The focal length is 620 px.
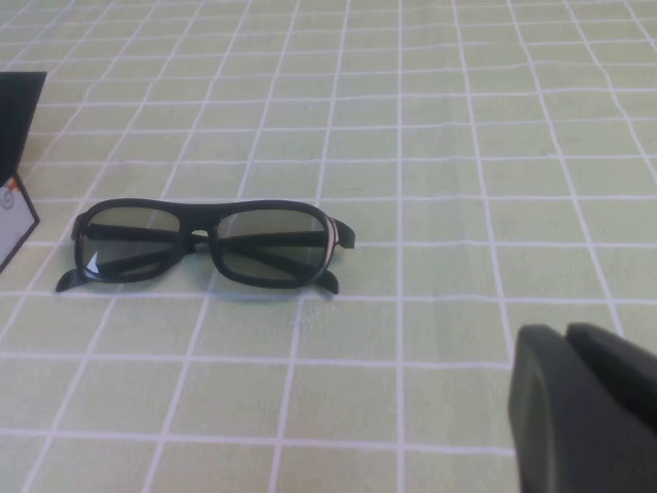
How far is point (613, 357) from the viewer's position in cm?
9.6

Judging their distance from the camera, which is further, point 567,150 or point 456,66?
point 456,66

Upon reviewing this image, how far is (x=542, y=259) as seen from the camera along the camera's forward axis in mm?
319

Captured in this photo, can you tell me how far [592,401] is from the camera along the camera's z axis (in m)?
0.078

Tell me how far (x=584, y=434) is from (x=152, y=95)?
0.475 meters

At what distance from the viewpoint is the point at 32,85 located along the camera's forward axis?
0.356 m

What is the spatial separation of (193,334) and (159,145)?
7.12 inches

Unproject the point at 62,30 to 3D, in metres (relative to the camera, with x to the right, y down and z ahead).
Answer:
(-0.252, -0.219, 0.600)

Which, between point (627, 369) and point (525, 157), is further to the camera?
point (525, 157)

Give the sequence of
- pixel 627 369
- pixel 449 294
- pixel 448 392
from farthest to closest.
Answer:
pixel 449 294, pixel 448 392, pixel 627 369

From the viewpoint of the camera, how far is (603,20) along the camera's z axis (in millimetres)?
513

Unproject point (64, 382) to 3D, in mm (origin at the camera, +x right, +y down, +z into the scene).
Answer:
(-120, 56, 289)

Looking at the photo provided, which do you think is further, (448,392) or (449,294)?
(449,294)

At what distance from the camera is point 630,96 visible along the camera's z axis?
42.5 cm

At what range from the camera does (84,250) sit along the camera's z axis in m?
0.340

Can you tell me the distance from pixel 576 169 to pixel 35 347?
0.311 m

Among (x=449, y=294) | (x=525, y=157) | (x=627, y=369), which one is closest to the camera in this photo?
(x=627, y=369)

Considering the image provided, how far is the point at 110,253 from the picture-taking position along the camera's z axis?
339 mm

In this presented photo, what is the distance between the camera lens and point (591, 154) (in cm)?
38.0

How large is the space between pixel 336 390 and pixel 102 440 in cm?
10.1

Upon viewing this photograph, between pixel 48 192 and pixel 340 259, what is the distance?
0.203 metres

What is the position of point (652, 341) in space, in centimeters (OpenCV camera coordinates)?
(14.3, 3.6, 27.6)

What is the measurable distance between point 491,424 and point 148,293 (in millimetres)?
183
